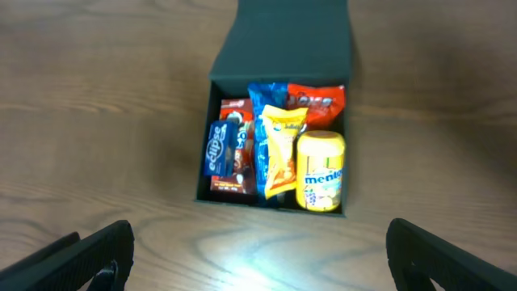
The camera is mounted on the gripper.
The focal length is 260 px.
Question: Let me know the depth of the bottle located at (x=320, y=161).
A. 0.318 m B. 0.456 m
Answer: A

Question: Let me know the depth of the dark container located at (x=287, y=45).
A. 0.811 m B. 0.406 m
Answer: B

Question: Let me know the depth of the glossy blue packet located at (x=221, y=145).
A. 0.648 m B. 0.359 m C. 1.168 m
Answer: B

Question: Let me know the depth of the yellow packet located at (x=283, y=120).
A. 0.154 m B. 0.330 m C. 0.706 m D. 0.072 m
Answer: B

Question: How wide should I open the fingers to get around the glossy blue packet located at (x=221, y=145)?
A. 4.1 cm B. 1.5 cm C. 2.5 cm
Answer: A

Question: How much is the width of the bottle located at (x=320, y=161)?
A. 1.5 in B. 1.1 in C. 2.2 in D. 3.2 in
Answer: C

